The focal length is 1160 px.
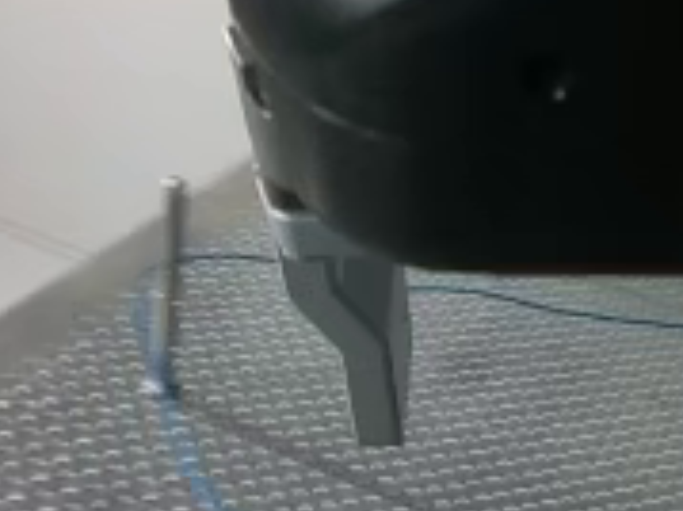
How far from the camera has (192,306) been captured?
0.87 metres

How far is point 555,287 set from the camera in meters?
0.96

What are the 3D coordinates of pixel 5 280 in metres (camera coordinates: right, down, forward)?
(-0.552, 0.046, 2.056)

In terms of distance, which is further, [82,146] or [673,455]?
[82,146]

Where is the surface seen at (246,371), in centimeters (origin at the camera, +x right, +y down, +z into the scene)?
(-6.5, 8.0, 81.3)

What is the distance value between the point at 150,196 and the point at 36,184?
0.23 metres

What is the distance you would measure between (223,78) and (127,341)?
3.388ft

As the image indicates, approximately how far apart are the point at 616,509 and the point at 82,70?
4.604 feet

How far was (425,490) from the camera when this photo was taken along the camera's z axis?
0.73 m

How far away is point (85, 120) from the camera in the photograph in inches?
77.80

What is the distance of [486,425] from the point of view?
0.79 meters

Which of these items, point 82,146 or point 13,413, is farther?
point 82,146

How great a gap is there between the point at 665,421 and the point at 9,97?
148.0cm

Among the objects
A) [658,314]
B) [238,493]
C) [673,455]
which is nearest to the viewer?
[238,493]

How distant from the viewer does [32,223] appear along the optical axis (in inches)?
84.13

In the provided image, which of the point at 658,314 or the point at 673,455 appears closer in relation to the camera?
the point at 673,455

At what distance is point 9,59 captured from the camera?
2.00 m

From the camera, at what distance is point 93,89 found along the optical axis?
6.356 ft

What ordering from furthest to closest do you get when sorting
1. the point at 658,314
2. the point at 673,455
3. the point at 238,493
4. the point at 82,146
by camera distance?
the point at 82,146 > the point at 658,314 > the point at 673,455 > the point at 238,493

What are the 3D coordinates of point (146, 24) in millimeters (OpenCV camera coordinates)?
(-282, -339, 1832)

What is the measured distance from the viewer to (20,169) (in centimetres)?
209.1

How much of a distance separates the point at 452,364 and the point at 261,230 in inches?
8.56

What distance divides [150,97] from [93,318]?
42.98 inches
